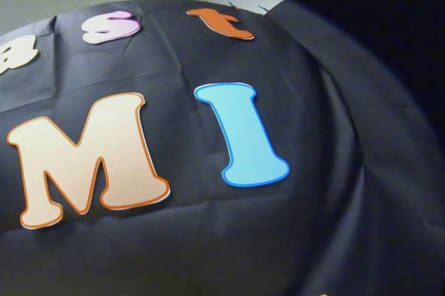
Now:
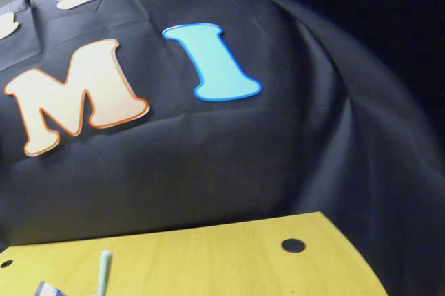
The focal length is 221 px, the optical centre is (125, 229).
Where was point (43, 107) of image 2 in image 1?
[49, 169]
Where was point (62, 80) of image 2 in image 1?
[75, 139]
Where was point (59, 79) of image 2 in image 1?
[72, 137]
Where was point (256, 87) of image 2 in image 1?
[285, 169]
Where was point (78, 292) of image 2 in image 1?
out of view
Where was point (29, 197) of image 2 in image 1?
[19, 269]
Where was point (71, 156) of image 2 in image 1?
[73, 237]
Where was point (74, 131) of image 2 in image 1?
[81, 208]
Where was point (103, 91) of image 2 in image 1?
[120, 163]
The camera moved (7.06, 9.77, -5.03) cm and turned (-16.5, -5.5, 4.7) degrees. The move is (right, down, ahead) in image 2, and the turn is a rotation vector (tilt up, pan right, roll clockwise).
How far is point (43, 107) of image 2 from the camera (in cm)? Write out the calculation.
In image 1: (49, 169)
Lens distortion: too large to triangulate
Depth by eye ≈ 50.4 cm
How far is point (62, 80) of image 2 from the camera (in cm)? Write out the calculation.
In image 1: (75, 139)
Lens distortion: too large to triangulate
Depth by eye ≈ 45.6 cm
